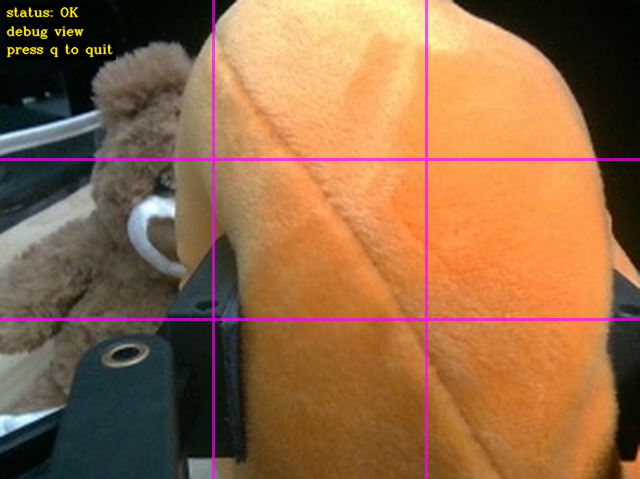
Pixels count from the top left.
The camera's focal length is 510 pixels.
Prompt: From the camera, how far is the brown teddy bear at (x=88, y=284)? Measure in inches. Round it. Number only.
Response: 13

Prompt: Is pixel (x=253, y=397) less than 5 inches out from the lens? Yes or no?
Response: Yes

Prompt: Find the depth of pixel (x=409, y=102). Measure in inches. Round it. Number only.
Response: 3

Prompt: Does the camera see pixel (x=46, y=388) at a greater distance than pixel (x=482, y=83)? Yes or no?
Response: Yes

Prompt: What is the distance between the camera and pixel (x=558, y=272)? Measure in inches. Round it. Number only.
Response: 3

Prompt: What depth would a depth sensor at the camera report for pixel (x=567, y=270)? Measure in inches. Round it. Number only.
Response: 3

